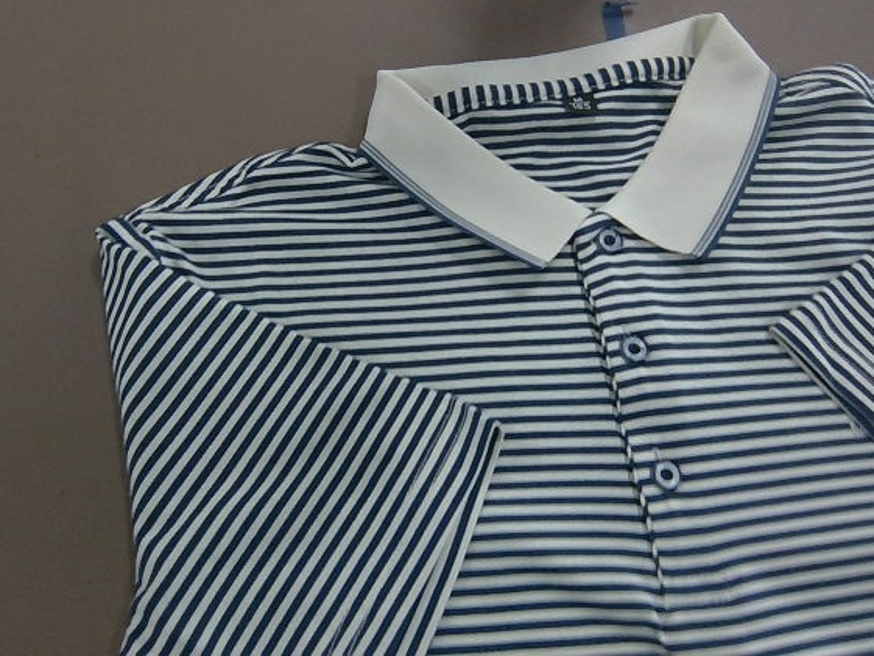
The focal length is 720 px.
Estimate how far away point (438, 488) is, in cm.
27.3
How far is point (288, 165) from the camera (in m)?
0.32
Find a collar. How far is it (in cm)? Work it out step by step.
Pixel: (676, 200)
Edge pixels: (403, 187), (767, 124)
Span in pixels = √((767 − 403)² + (187 − 124)²) = 369 px
Actual span ≈ 16.7 cm
Distance from the camera = focal length × actual span / span in pixels = 720 × 16.7 / 369 = 32.6 cm
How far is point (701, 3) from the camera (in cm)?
36.9
